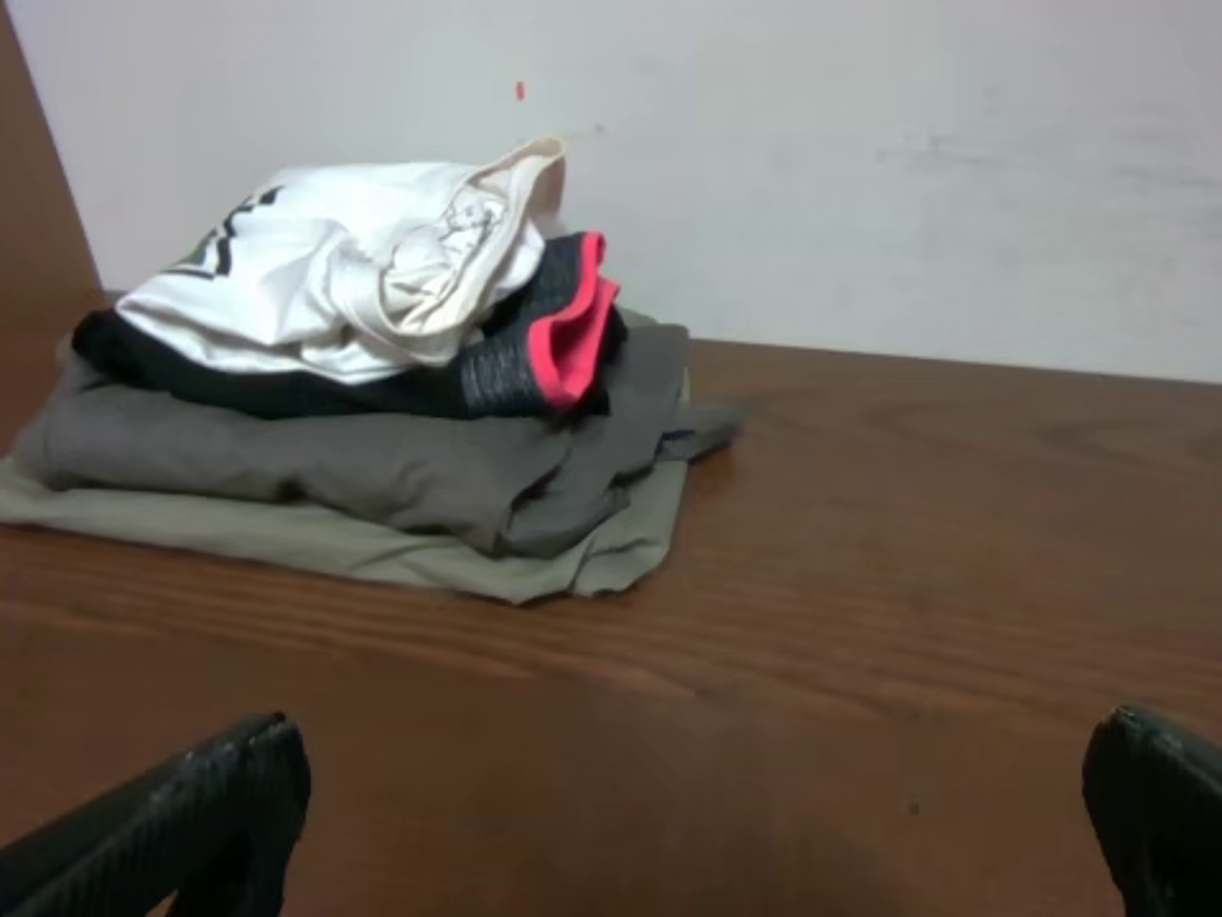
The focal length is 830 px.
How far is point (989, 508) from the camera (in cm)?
44.9
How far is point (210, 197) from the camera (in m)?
0.61
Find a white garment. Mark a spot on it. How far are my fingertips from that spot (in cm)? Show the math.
Where the fingertips would meet: pixel (693, 752), depth ≈ 9.5 cm
White garment: pixel (342, 284), depth ≈ 38.8 cm
Ahead = object depth - fingertip depth = 38.8 - 9.5 = 29.3 cm
Right of the fingertips ≈ -16.8 cm
Down from the fingertips ≈ -11.7 cm
Total distance = √(ahead² + right² + down²) = √(29.3² + (-16.8)² + (-11.7)²) = 35.7 cm
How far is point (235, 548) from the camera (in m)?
0.37
